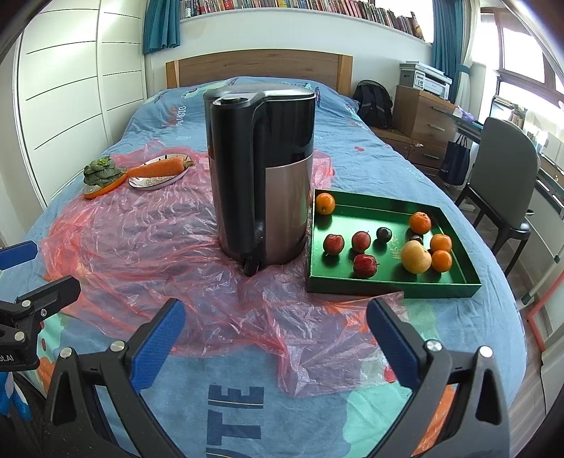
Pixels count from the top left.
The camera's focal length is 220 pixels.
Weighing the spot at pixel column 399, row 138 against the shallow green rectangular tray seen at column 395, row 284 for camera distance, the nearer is the shallow green rectangular tray seen at column 395, row 284.
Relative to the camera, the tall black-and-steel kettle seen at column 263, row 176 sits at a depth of 21.8cm.
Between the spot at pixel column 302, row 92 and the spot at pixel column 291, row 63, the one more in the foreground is the spot at pixel column 302, row 92.
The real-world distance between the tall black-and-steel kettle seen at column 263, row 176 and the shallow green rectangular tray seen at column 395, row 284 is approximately 21.1cm.
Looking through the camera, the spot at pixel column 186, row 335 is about 22.1cm away.
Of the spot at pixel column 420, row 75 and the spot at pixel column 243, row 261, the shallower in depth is the spot at pixel column 243, row 261.
